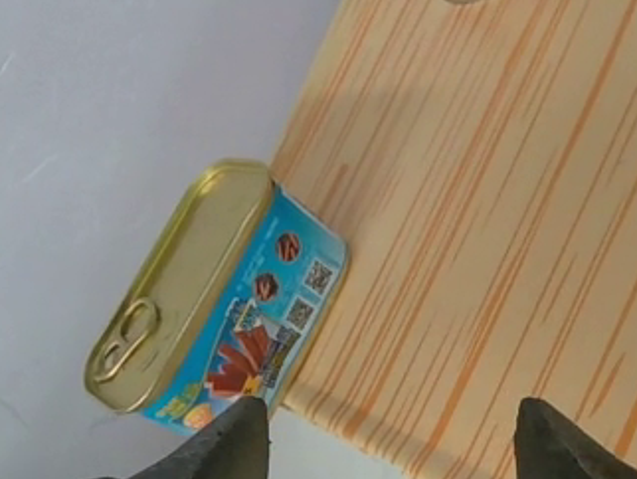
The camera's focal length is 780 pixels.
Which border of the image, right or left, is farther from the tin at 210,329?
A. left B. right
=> B
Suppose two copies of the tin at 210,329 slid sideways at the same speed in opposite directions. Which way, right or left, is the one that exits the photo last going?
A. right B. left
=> A
